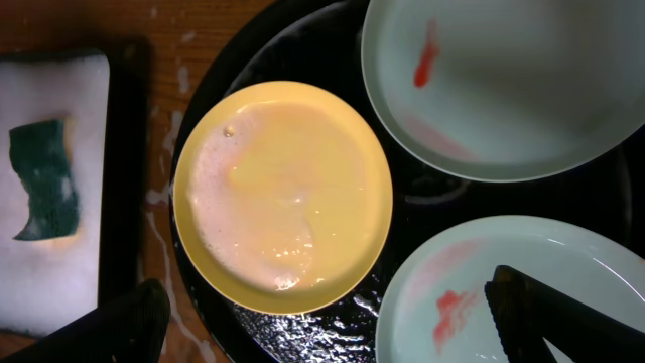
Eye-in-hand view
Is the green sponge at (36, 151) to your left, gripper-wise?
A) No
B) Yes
B)
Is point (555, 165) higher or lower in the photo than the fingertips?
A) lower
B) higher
B)
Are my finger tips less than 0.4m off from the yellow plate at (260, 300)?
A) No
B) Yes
B)
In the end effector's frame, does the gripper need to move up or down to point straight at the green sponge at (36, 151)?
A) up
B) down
B)
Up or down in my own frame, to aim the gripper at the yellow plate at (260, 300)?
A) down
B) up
A)
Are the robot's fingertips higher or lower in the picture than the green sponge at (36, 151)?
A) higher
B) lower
B)
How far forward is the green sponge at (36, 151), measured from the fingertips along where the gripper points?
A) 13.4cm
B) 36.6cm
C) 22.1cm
C)
